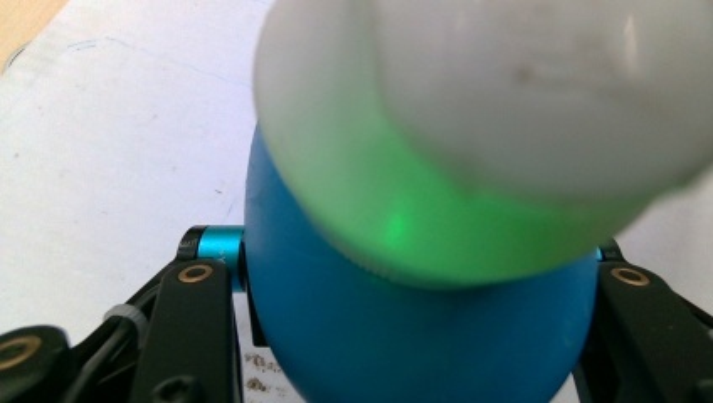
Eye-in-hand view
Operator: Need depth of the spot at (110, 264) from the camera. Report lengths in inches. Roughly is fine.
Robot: 8 in
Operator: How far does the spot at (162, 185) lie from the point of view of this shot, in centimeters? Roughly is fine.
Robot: 23 cm
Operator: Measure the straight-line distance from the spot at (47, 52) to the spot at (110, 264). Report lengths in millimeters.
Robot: 175 mm
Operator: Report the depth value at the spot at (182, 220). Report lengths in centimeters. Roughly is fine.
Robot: 22 cm
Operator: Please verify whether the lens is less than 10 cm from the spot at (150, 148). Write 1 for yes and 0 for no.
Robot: 0
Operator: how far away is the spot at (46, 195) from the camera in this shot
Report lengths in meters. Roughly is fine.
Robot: 0.23 m
